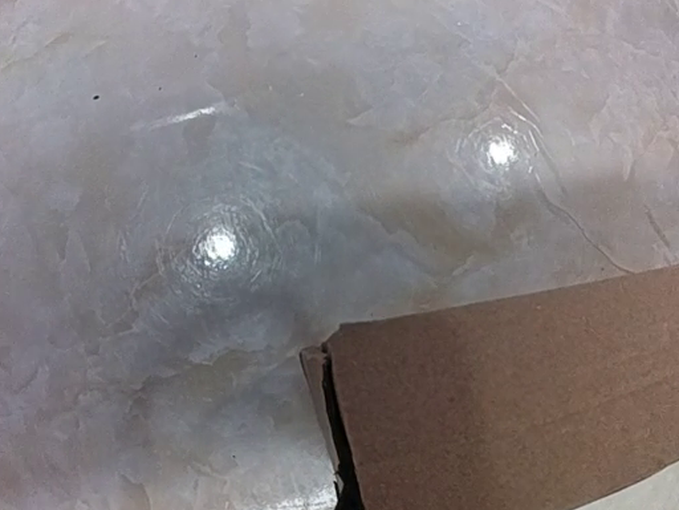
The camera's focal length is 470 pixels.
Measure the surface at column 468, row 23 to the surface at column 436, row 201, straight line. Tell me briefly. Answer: Close to 9.9 cm.
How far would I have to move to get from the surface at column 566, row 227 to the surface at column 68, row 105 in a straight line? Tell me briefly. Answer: Looks like 24.1 cm.
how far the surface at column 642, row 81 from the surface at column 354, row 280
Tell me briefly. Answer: The distance is about 20.8 cm.
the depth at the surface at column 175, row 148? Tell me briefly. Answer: Depth: 18.9 cm.
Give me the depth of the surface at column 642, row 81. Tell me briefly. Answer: The surface at column 642, row 81 sits about 22.2 cm away.
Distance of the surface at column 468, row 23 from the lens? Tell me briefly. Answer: I'd say 21.2 cm.
